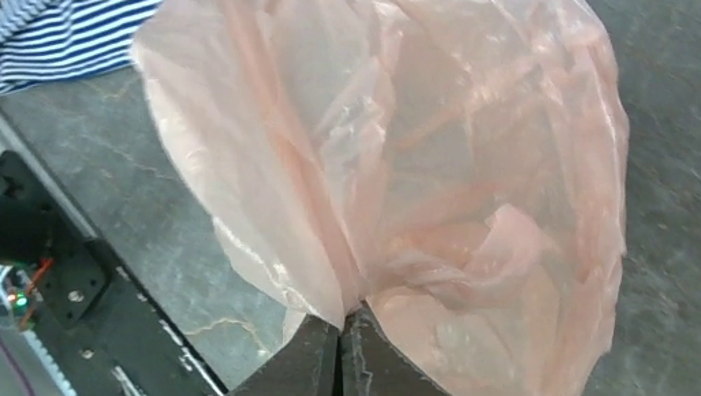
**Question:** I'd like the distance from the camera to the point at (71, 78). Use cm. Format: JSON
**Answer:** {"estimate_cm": 58.2}

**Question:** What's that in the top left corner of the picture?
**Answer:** Striped fabric

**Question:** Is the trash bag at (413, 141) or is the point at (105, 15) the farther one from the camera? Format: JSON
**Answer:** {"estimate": "point at (105, 15)"}

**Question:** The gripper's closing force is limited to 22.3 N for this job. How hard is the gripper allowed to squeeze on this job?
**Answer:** Its closing force is limited to 22.3 N.

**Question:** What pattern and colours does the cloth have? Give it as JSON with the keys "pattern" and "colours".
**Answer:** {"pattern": "stripes", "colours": ["blue", "white"]}

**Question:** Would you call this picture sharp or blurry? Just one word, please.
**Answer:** Blurry

